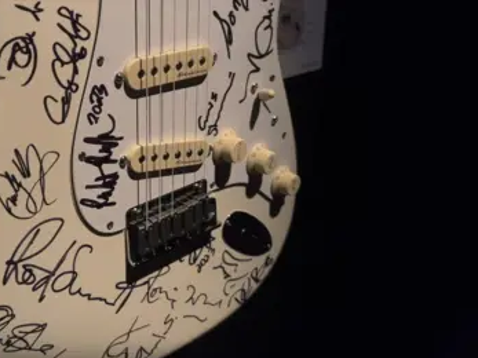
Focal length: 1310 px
closest to lens, the spot at pixel column 473, row 19 or the single-coil pickup near column 168, row 68 ... The single-coil pickup near column 168, row 68
the spot at pixel column 159, row 59 camera range ... 94 centimeters
the single-coil pickup near column 168, row 68 to the spot at pixel column 473, row 19 dist ... 40 centimeters
the spot at pixel column 11, row 203 observed depth ... 88 centimeters
camera-to-spot at pixel column 79, row 135 distance ... 90 centimeters
